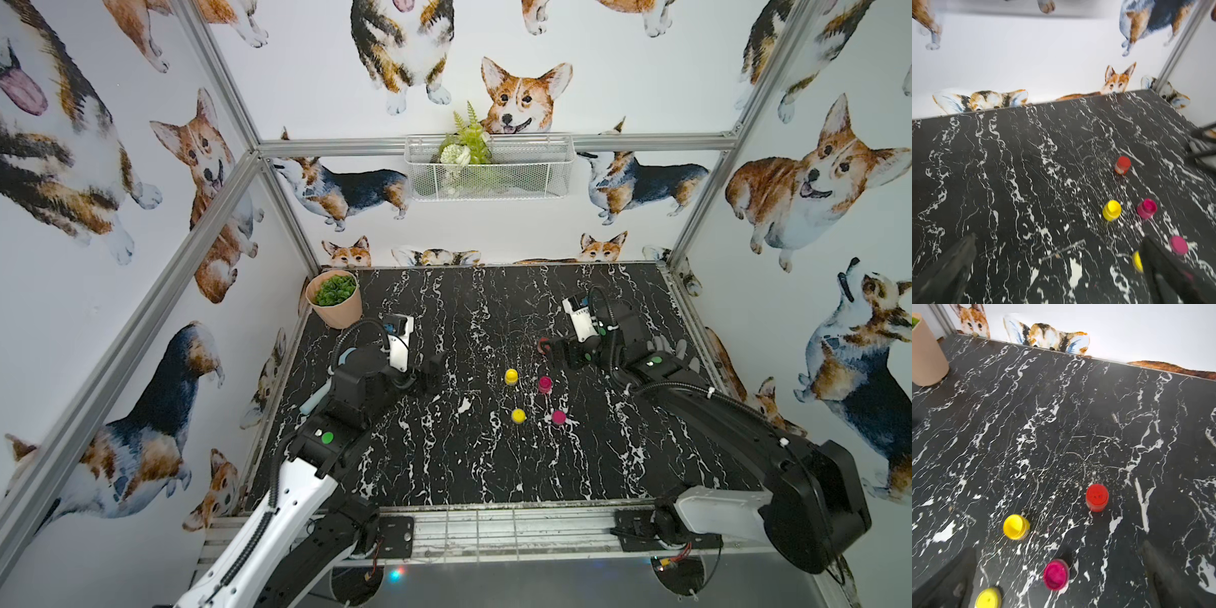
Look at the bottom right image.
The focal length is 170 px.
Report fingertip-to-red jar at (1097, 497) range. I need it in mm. 164 mm
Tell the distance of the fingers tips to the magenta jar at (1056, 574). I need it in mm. 153 mm
